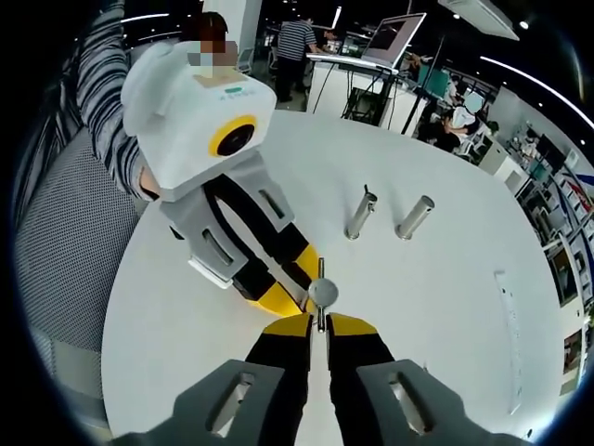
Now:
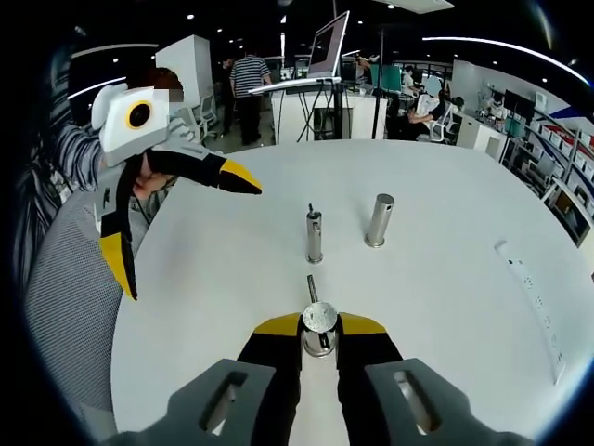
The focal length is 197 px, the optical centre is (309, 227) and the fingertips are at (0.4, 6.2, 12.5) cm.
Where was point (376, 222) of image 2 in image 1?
[412, 218]
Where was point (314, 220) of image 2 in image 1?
[370, 201]
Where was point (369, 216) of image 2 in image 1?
[406, 210]
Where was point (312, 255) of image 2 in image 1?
[351, 230]
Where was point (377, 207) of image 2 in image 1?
[418, 206]
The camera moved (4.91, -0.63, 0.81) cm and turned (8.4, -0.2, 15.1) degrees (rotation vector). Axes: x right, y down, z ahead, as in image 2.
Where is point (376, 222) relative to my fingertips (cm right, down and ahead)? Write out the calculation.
Match in image 1: (412, 218)
Lens distortion: too large to triangulate
Depth ~ 20.7 cm
Right of the camera ~ 7.3 cm
Down from the camera ~ -0.5 cm
Offset = (right, down, depth) - fingertips = (7.3, -0.5, 20.7) - (0.4, 6.2, 12.5) = (6.9, -6.7, 8.2) cm
Between the fingers? no
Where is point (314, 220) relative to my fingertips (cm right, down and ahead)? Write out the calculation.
Match in image 1: (370, 201)
Lens distortion: small
With the camera's turn undone = (370, 201) rotated by (-8.4, 0.2, -15.1) degrees = (365, 215)
Shift in x = 365 - 314 = 51 px
Pixels from centre = 365 - 309 = 56 px
Depth = (focal length * move right - pixels from centre * move ahead) / shift = (197 * 4.91 - 56 * 0.81) / 51 = (967.27 - 45.36) / 51 = 921.91 / 51 = 18.1 cm
Right of the camera = (x - centre x) * depth / focal length = (314 - 309) * 18.1 / 197 = 0.5 cm
Down from the camera = (y - centre y) * depth / focal length = (220 - 227) * 18.1 / 197 = -0.6 cm
Offset = (right, down, depth) - fingertips = (0.5, -0.6, 18.1) - (0.4, 6.2, 12.5) = (0.1, -6.8, 5.6) cm
Between the fingers? no
